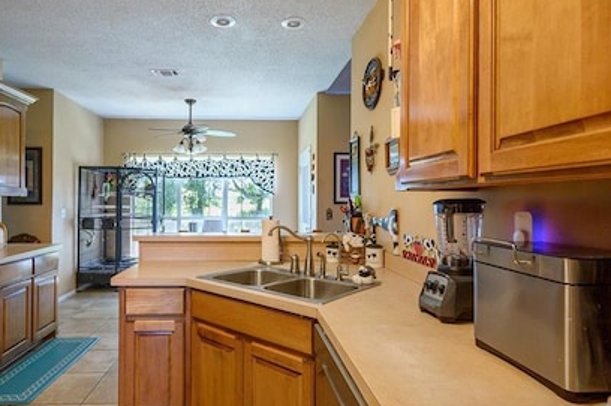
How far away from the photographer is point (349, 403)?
1.07m

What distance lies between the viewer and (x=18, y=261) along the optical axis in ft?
9.12

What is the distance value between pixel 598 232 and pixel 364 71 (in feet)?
6.89

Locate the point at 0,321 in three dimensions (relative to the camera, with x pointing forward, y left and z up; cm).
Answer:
(258, 213, -83)

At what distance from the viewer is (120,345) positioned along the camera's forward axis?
2050 millimetres

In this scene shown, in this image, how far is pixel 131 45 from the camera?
3.28 metres

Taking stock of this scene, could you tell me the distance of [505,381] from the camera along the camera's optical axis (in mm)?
980

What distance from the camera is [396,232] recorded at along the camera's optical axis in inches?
92.1

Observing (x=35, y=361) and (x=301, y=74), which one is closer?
(x=35, y=361)

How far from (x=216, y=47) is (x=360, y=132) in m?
1.47

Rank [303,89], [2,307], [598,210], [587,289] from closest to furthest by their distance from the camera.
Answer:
[587,289], [598,210], [2,307], [303,89]

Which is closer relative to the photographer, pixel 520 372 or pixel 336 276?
pixel 520 372

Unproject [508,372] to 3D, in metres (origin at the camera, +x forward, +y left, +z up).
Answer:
(1.03, -0.47, -0.40)

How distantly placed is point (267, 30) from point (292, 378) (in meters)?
2.52

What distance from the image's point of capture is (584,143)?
748mm

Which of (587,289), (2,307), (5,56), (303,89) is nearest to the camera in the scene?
(587,289)

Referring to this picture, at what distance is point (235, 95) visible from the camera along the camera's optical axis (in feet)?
16.4

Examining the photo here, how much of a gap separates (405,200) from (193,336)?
52.0 inches

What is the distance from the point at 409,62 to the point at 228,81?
3.35 m

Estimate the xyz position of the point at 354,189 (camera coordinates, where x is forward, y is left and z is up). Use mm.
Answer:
(3150, -346, 102)

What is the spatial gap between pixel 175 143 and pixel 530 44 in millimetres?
6151

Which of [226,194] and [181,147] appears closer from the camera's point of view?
[181,147]

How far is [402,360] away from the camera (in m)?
1.08
